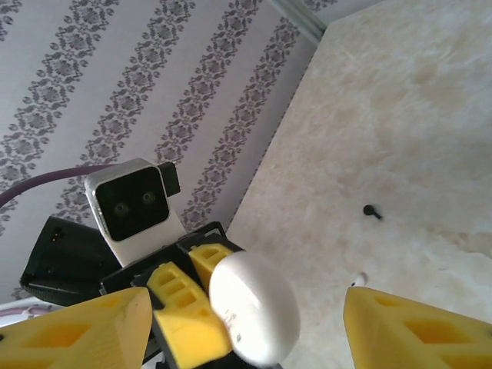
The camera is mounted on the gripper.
Checking alignment with the black earbud @ (373,211): does the arm go left or right?

Right

hand lined up w/ the case @ (254,308) to within 3.6 centimetres? (Y/N)

Y

Say whether the arm needs to shift left or right to align with the white earbud @ (359,279).

Right

How far forward, along the gripper's axis, is the white earbud @ (359,279) from the tips of the jaws?

~25 centimetres

How far is the black earbud @ (373,211) in front of your fingers, counting only the direction they point?

~30 centimetres

